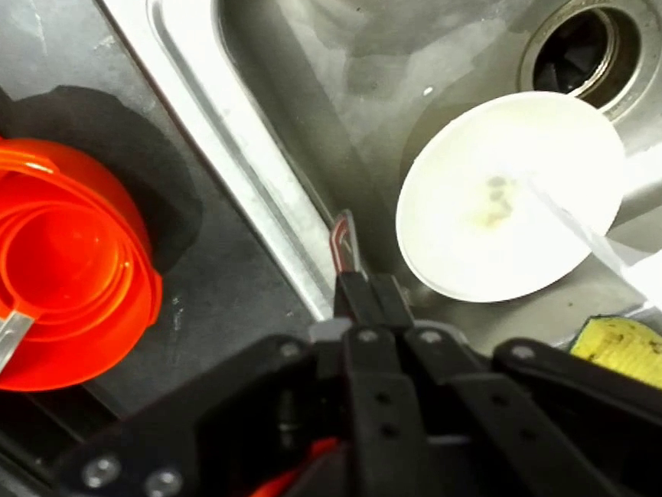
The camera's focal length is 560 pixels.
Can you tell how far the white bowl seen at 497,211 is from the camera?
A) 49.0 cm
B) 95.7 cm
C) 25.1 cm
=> A
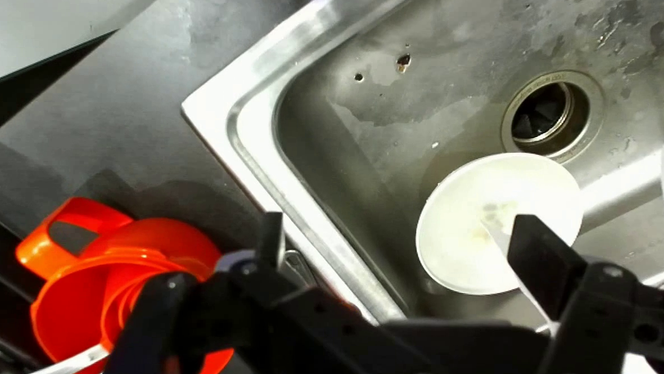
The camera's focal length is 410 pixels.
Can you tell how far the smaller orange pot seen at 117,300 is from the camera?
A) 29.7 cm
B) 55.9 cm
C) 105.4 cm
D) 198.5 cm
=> A
